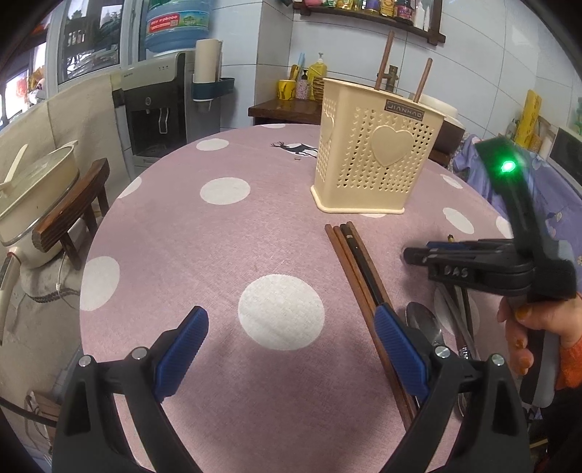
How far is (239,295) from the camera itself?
17.8 centimetres

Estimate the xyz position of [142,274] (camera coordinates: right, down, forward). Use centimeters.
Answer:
(-14.4, 2.9, 17.9)

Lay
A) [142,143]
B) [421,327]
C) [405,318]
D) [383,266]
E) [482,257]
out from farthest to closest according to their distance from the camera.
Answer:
[142,143], [383,266], [405,318], [421,327], [482,257]

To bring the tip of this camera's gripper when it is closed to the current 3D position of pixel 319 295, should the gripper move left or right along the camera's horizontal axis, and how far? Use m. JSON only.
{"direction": "right", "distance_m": 0.024}

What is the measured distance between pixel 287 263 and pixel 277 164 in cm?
21.4

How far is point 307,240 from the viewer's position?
233 mm

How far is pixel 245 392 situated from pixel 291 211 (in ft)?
0.663

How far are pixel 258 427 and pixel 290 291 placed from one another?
11.4 centimetres

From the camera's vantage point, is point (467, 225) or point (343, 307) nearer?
point (343, 307)

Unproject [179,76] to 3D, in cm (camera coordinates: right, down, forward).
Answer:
(-36.3, -54.6, 49.8)

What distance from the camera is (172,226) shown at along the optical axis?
0.752 ft

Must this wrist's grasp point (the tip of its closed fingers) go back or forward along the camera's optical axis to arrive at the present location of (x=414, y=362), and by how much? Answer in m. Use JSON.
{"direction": "back", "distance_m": 0.065}

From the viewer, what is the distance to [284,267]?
205 millimetres

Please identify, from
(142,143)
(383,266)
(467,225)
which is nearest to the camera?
(383,266)

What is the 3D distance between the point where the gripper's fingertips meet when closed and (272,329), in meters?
0.044

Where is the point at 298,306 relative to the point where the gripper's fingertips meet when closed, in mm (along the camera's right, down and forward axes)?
(6, 15, 46)

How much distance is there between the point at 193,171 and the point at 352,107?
261 mm

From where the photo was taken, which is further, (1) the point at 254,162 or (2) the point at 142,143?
(2) the point at 142,143

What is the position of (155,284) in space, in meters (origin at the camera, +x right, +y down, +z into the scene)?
(-0.124, 0.036, 0.174)

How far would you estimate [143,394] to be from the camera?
0.045 metres

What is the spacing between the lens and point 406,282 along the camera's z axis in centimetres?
20.4

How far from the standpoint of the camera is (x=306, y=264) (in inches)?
8.27

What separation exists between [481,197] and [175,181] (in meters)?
0.670

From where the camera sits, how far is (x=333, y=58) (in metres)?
0.839

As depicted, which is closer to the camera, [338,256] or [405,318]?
[405,318]

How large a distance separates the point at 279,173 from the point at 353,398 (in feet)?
1.011

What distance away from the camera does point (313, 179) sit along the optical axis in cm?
32.9
